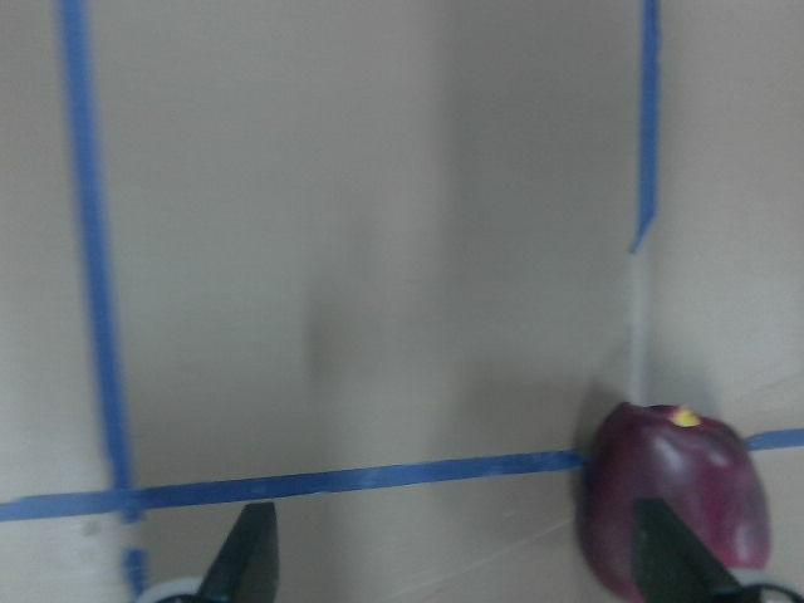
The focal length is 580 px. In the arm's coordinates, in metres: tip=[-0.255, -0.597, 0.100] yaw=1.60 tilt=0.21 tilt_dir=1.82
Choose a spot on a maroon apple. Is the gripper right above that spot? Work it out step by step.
Maroon apple: at (668, 452)
Where the gripper would land: (388, 416)
Error right in the image ~ 0.118 m
Error up in the image ~ -0.016 m
Image right, in the arm's axes = (cos(yaw), sin(yaw)) = (cos(1.60), sin(1.60)) = (-0.029, 1.000)
Image up, in the arm's axes = (-sin(yaw), cos(yaw)) = (-1.000, -0.029)
Move = error right * image right + error up * image up = 0.118 * (-0.029, 1.000) + (-0.016) * (-1.000, -0.029) = (0.013, 0.118) m
New position = tip + move = (-0.255, -0.597) + (0.013, 0.118) = (-0.242, -0.479) m
Length of the move = sqrt(0.013**2 + 0.118**2) = 0.119 m
Lined up (within 0.02 m)? 0.119 >= 0.02, so no
